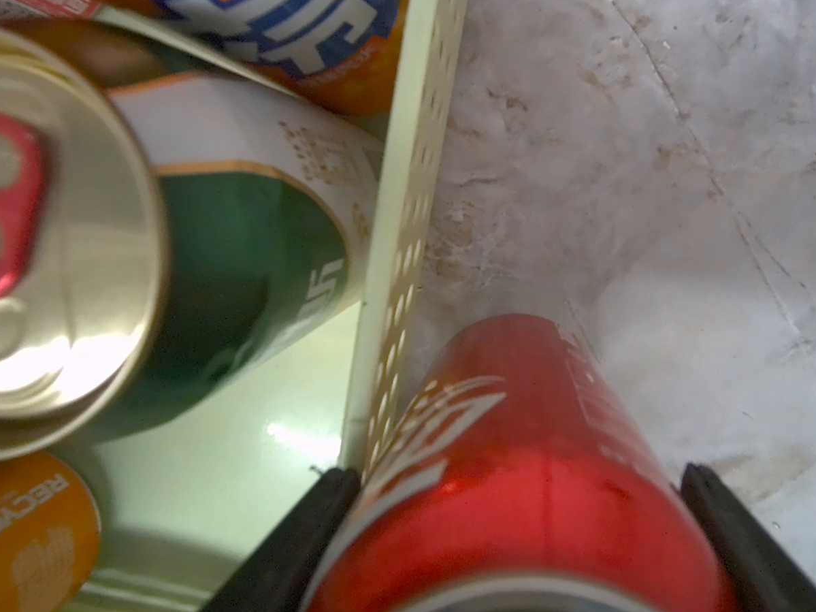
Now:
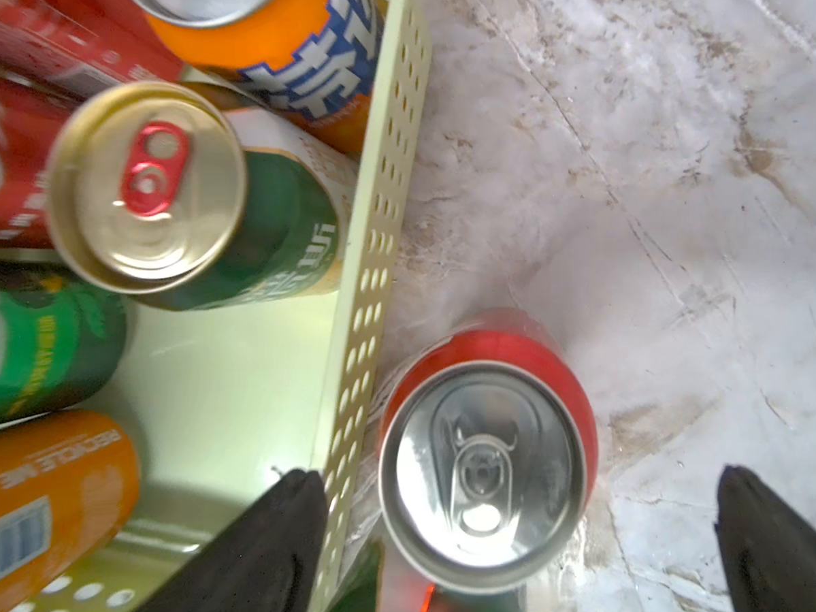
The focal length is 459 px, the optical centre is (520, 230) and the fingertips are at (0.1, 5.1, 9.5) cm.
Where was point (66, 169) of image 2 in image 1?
out of view
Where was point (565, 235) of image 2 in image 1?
[649, 236]
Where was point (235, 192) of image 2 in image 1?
[146, 255]
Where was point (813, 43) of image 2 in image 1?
out of view
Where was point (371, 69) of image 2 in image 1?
out of view
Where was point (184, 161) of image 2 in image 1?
[37, 192]
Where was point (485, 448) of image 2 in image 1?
out of view
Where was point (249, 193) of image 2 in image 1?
[175, 254]
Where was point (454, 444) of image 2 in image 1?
out of view
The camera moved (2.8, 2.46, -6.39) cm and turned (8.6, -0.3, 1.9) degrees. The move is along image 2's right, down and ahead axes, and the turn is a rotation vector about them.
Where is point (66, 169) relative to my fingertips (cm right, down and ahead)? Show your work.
In image 1: out of view, so can't triangulate
Estimated depth ≈ 12.6 cm
Right of the camera = (x - centre x) · depth / focal length = (66 - 520) · 12.6 / 459 = -12.5 cm
Down from the camera = (y - centre y) · depth / focal length = (169 - 230) · 12.6 / 459 = -1.7 cm
From the fingertips = (right, down, depth) - fingertips = (-12.5, -1.7, 12.6) - (0.1, 5.1, 9.5) = (-12.6, -6.8, 3.1) cm
Is that point where the fingertips would close? no
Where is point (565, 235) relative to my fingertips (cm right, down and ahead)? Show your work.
In image 1: (649, 236)
Lens distortion: small
Corrected for the turn = (649, 236) rotated by (-8.6, 0.3, -1.9) degrees = (655, 301)
Disparity in x = 655 - 565 = 90 px
Pixels from centre = 655 - 520 = 135 px
Depth = (focal length · move right - pixels from centre · move ahead) / disparity = (459 · 2.8 - 135 · (-6.39)) / 90 = (1285.2 - (-862.65)) / 90 = 2147.85 / 90 = 23.9 cm
Right of the camera = (x - centre x) · depth / focal length = (565 - 520) · 23.9 / 459 = 2.3 cm
Down from the camera = (y - centre y) · depth / focal length = (235 - 230) · 23.9 / 459 = 0.3 cm
From the fingertips = (right, down, depth) - fingertips = (2.3, 0.3, 23.9) - (0.1, 5.1, 9.5) = (2.2, -4.8, 14.4) cm
Is that point where the fingertips would close? no
